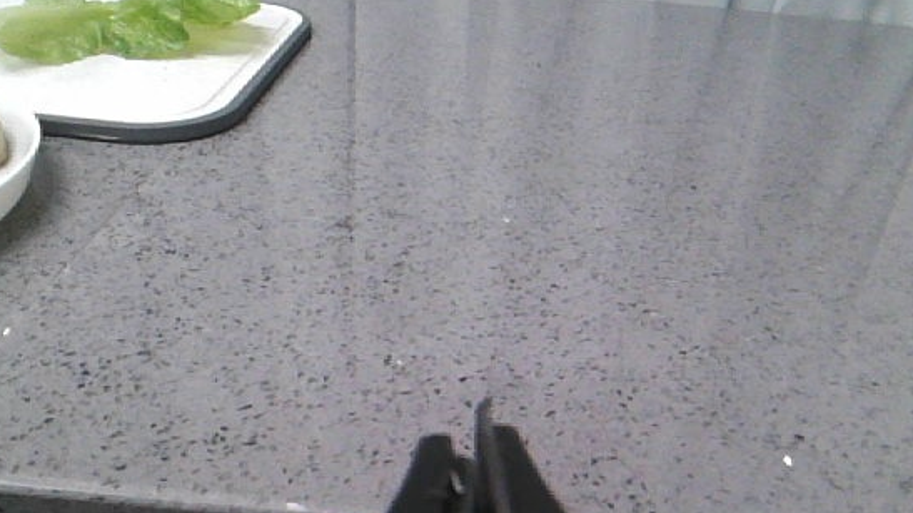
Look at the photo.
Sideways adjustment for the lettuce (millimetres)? 214 millimeters to the left
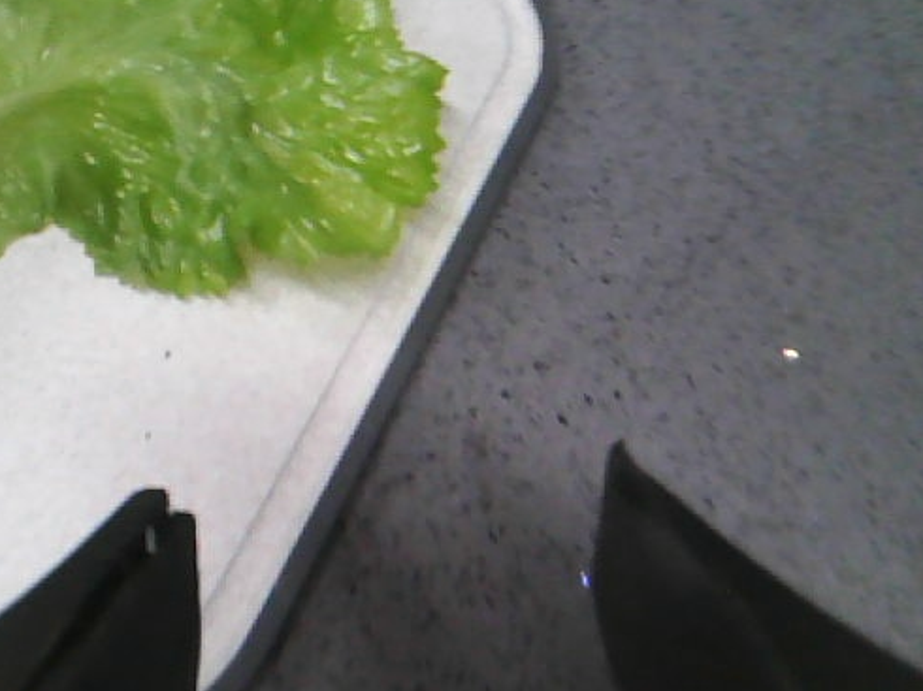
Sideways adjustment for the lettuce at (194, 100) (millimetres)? 46 millimeters to the left
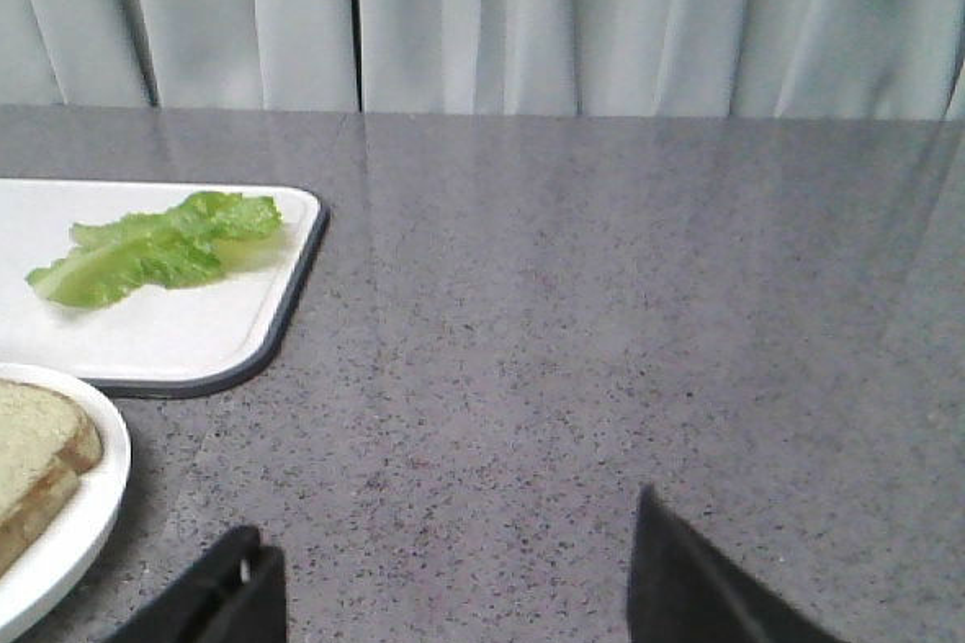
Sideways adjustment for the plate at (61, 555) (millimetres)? 151 millimeters to the left
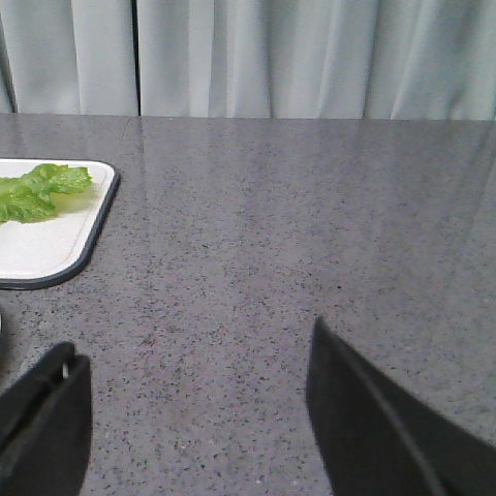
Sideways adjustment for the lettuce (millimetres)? 165 millimeters to the left
